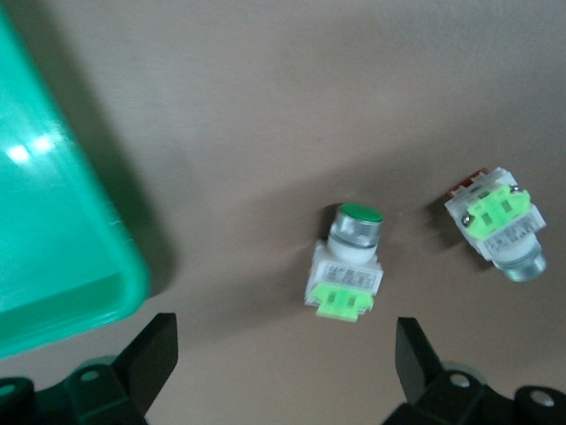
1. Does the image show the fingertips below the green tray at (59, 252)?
yes
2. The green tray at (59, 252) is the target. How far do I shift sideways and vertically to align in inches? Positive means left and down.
+5.7, -0.9
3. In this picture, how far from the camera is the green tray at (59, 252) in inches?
9.0
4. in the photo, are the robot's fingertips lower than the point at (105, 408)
no
